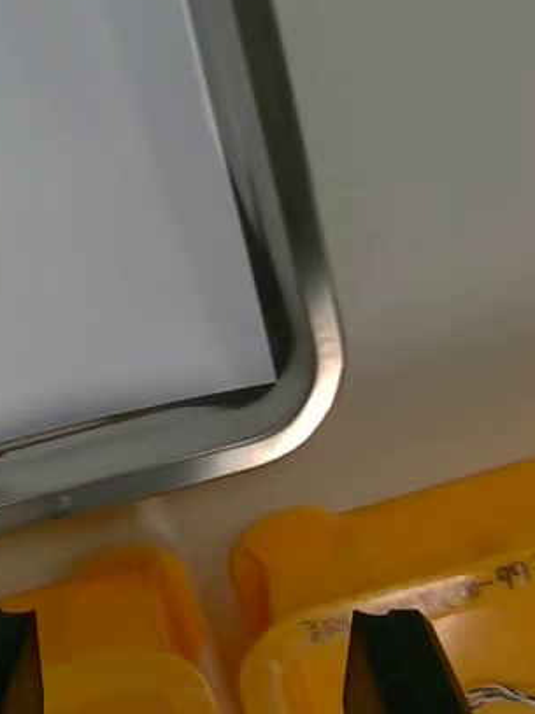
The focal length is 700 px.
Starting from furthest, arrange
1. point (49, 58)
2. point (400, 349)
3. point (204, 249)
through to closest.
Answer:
point (400, 349)
point (204, 249)
point (49, 58)

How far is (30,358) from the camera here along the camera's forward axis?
0.241 meters

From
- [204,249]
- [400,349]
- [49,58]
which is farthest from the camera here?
[400,349]

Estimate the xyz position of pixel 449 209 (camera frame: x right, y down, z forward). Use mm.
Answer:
(65, -53, 253)

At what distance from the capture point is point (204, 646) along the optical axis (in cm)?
29.1

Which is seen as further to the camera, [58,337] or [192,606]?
[192,606]

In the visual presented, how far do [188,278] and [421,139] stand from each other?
9.5 cm

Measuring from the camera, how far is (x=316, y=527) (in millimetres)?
275

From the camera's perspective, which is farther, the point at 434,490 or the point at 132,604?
the point at 434,490

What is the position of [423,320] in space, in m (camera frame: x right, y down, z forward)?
(0.058, -0.014, 0.266)

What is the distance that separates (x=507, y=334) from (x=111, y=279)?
0.151 m

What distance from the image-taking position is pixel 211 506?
27.7cm

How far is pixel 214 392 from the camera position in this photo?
0.252m

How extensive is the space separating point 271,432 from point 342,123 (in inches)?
4.26

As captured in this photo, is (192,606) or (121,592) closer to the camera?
(121,592)

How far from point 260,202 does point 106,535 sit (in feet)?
0.471

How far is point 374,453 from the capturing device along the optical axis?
0.282 m

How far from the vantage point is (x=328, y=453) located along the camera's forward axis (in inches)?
10.95

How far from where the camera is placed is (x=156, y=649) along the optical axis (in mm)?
216

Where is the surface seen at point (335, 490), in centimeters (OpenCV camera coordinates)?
(2.6, 5.2, 28.4)

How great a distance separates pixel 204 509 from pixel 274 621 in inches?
2.33

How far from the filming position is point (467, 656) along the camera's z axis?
0.320 m

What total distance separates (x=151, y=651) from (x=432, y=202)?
17.6 cm
